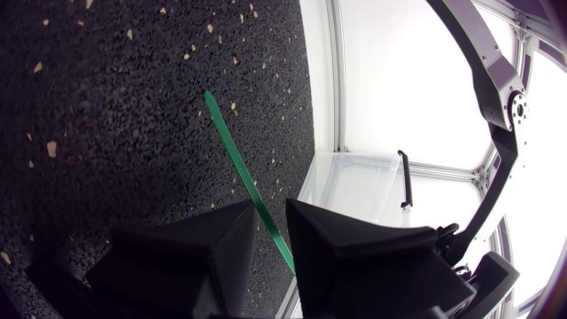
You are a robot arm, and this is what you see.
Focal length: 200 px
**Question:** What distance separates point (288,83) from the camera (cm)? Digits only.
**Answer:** 22.9

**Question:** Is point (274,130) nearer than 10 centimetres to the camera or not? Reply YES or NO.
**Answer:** NO

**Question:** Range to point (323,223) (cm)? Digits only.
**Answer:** 5.9

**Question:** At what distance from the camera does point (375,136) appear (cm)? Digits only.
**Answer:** 74.2

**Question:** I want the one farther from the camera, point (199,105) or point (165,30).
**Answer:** point (199,105)

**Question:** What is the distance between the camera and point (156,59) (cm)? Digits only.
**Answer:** 7.6

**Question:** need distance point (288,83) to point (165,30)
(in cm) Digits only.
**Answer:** 17.0

